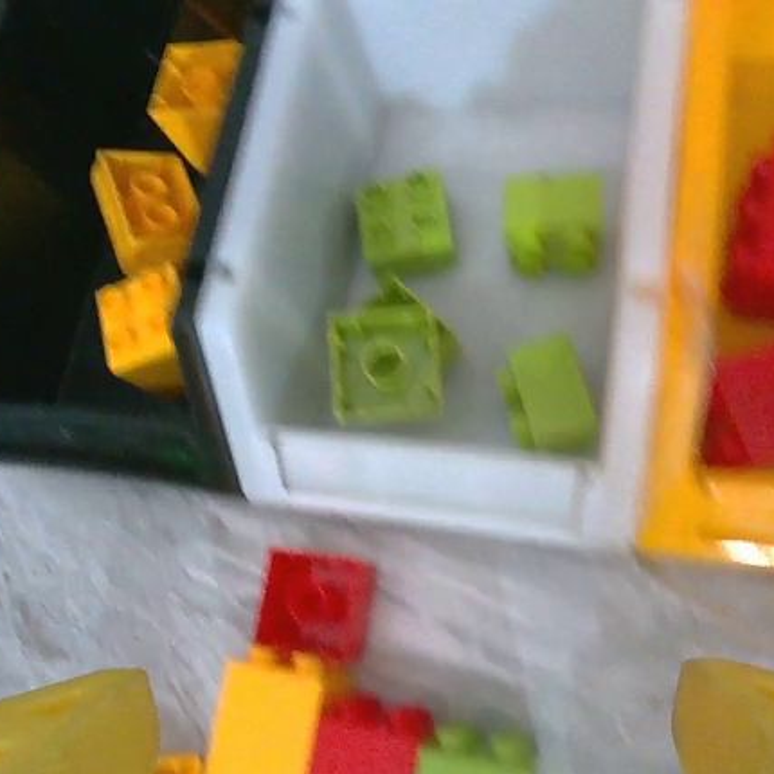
Operator: Looking at this photo's reflection in a mirror, which side of the picture is the black bin at <63, 432> on, right or left?
[1] right
[2] left
Robot: 1
Operator: Would cropping away the left half of the photo leave the part of the black bin at <63, 432> in it?
[1] no
[2] yes
Robot: 1
